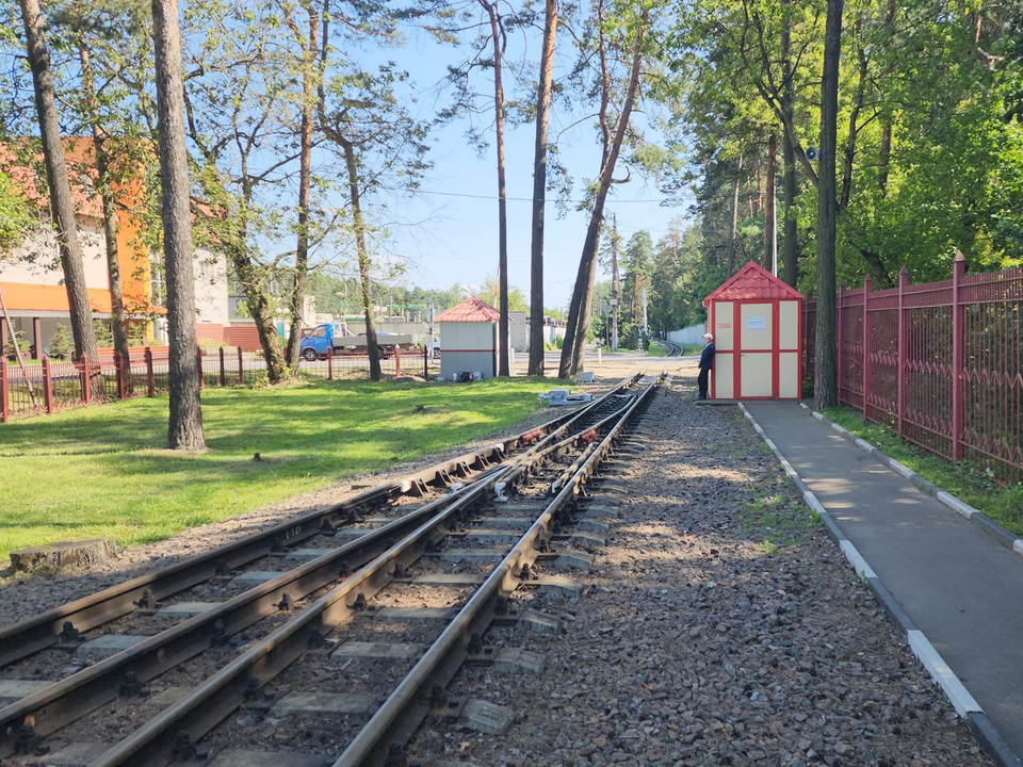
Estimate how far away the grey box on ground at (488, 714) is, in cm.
411.3
